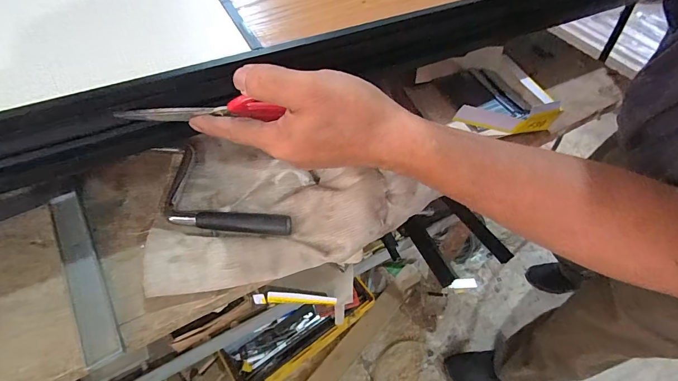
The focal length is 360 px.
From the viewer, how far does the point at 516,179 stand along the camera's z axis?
255mm

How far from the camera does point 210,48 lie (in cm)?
44.3

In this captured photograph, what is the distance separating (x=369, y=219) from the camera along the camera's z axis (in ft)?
1.045

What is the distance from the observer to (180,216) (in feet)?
1.148

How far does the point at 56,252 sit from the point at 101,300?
0.078m

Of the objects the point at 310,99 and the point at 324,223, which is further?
the point at 324,223

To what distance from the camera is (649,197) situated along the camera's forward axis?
26.6cm

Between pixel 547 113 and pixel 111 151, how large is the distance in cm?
46.4

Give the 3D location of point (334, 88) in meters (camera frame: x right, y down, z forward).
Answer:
(-0.003, -0.067, 0.236)

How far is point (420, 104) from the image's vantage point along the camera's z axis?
0.492 metres

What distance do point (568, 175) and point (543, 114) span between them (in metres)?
0.196

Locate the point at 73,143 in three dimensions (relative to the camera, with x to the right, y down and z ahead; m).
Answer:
(-0.217, -0.039, 0.293)

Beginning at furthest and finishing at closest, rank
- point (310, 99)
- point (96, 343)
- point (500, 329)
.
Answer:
point (500, 329), point (96, 343), point (310, 99)

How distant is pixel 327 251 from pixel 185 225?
0.146 metres

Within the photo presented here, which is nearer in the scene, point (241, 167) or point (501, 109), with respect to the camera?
point (241, 167)

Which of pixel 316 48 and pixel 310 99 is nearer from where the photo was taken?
pixel 310 99

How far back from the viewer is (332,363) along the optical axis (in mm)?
1062

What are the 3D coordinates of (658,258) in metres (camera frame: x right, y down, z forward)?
(0.216, 0.046, 0.243)

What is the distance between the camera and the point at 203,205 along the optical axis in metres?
0.369

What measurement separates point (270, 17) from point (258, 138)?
6.22 inches

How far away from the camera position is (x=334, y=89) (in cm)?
23.5

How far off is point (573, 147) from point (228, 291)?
66.2 centimetres

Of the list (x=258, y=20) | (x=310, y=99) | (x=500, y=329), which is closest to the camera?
(x=310, y=99)
